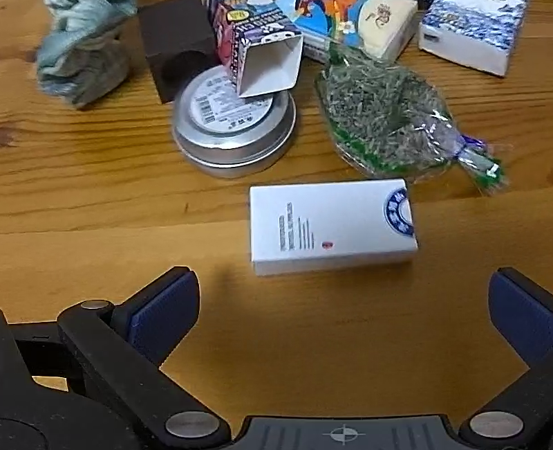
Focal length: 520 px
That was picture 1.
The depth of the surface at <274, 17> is 8 inches.
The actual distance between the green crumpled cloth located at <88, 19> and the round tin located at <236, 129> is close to 3 inches.
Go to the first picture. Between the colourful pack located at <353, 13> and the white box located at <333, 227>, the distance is 4 inches.
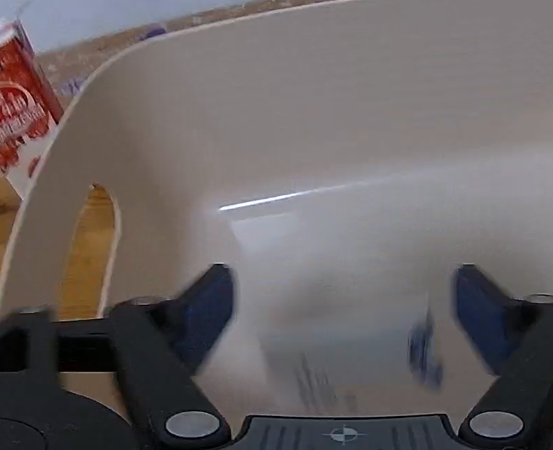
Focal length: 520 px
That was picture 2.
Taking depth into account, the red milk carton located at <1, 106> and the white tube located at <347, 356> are 10 inches apart.
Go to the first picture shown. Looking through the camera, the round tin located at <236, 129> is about 8 inches away.
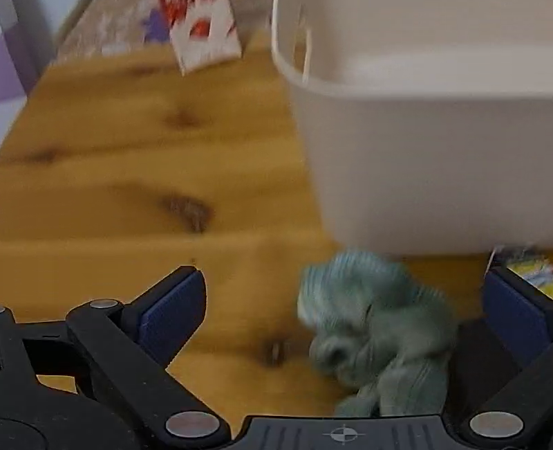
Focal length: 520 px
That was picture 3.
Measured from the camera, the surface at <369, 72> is 14 inches away.
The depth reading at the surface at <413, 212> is 9 inches.
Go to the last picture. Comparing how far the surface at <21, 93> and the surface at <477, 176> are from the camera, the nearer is the surface at <477, 176>.
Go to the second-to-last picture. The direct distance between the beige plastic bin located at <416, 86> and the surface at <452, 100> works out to 1 inch.
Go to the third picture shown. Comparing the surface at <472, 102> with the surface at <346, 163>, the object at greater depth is the surface at <346, 163>.
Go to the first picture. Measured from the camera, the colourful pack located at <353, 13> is 9 inches away.
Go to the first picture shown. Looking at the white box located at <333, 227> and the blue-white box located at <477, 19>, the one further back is the blue-white box.
